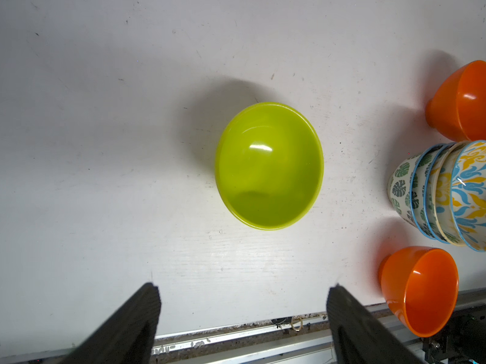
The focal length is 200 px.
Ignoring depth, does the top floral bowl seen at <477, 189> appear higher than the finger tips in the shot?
Yes.
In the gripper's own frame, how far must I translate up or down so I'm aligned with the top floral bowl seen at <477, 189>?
It's 4.7 centimetres down in the gripper's frame.
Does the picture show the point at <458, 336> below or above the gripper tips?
The point at <458, 336> appears below the gripper tips in the picture.
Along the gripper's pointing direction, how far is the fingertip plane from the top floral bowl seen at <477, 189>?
Estimated 17.4 centimetres.
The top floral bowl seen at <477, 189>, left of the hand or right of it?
Going by the photo, right.
